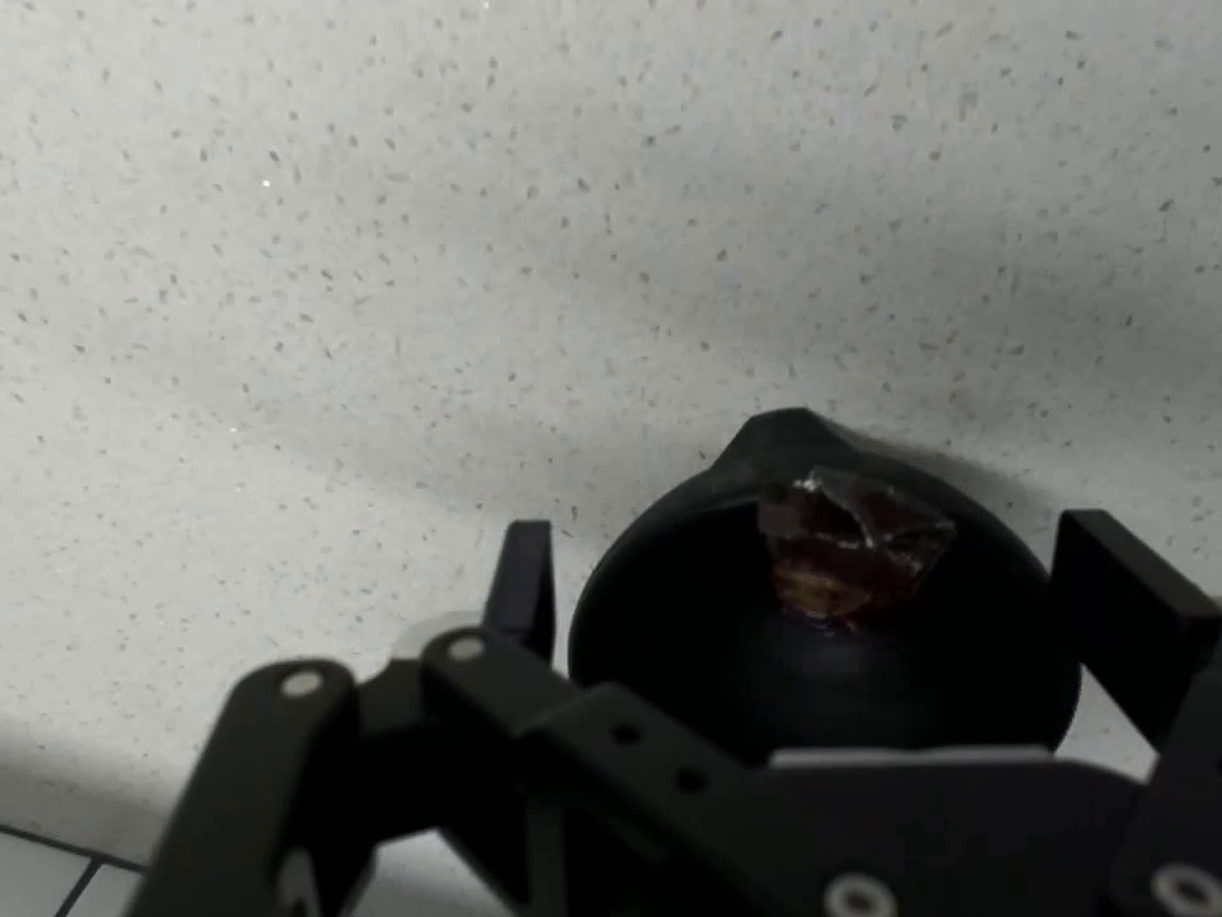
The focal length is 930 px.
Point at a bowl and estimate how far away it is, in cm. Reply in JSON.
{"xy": [696, 637], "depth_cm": 25.3}
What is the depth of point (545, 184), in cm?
23.1
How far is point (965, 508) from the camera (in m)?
0.204
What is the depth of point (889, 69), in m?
0.207
